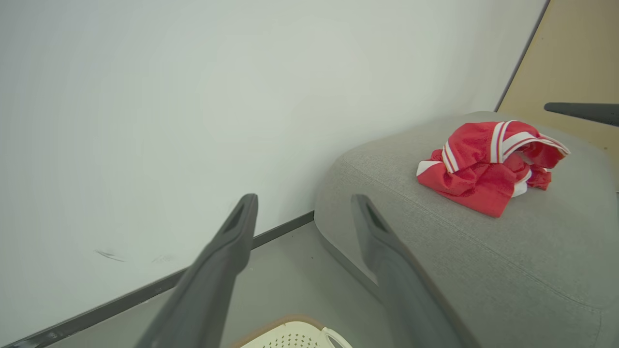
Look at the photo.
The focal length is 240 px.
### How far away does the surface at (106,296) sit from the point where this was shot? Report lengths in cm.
48

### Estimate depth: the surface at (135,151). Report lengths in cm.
38

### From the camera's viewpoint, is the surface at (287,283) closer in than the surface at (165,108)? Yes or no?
no

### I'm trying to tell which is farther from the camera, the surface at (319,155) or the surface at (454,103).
surface at (454,103)

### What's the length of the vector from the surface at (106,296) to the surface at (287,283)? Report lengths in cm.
40

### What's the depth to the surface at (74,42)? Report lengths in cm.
28

